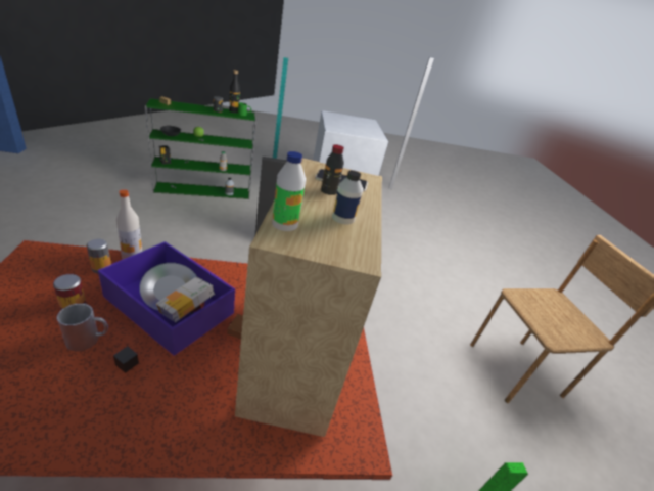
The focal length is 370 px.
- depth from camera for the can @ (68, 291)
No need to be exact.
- about 4 ft
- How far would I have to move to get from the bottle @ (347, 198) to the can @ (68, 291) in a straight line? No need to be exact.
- about 3 ft
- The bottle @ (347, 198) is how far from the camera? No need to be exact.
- about 3 ft
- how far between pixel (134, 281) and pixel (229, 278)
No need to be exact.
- about 1 ft
